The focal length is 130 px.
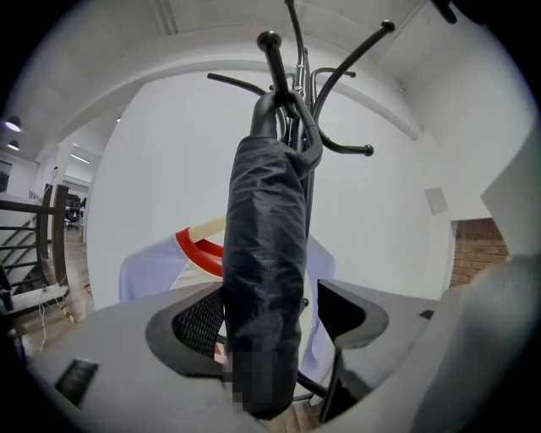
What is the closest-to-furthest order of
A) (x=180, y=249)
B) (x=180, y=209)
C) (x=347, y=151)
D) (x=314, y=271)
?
(x=180, y=249) < (x=347, y=151) < (x=314, y=271) < (x=180, y=209)

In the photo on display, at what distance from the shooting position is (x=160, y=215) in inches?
16.74

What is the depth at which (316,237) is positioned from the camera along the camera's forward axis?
493 mm

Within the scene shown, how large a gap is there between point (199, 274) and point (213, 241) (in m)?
0.054

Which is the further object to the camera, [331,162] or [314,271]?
[331,162]

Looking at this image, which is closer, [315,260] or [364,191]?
[315,260]

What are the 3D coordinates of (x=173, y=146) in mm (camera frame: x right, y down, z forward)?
(-447, -320, 456)

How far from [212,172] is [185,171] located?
0.125m

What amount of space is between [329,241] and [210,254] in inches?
18.22

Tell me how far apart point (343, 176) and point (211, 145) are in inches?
23.92

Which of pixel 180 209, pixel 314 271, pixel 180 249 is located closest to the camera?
pixel 180 249

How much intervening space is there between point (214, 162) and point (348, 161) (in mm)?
624

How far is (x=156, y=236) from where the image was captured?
412mm

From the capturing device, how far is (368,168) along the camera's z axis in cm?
56.7

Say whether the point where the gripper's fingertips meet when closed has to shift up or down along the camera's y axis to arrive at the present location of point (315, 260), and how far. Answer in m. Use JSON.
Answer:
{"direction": "down", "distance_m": 0.051}

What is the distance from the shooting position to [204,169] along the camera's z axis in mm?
465

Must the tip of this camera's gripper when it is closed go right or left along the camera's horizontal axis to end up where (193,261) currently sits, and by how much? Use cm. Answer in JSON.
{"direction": "left", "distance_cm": 11.7}

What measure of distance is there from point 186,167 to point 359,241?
832mm

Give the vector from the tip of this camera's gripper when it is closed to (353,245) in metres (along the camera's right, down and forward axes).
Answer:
(0.365, 0.079, 0.403)

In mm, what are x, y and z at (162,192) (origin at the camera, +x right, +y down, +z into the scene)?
(-455, -101, 435)

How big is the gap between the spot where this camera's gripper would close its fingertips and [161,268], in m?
0.162

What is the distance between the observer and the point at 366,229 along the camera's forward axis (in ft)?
1.738

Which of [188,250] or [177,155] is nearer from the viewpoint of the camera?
[188,250]

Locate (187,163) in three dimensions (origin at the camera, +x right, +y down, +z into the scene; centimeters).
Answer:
(-35.5, -22.4, 45.9)

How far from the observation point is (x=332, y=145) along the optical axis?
6.94 inches

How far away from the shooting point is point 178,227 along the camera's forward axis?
0.428 metres

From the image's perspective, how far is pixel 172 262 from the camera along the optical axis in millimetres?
144
